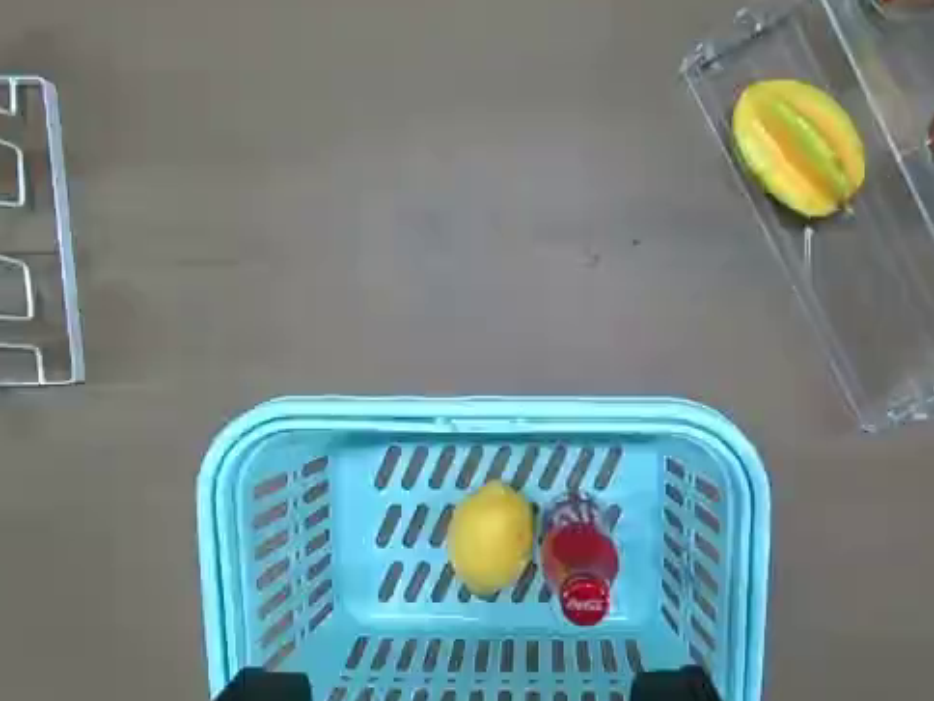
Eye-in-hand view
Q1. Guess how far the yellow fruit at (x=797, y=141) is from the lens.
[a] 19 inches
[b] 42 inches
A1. [a] 19 inches

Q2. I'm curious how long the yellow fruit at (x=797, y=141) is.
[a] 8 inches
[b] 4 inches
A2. [b] 4 inches

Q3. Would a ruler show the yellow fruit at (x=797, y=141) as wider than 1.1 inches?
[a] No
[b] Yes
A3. [b] Yes

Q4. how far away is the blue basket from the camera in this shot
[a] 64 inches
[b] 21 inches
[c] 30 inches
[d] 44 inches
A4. [b] 21 inches

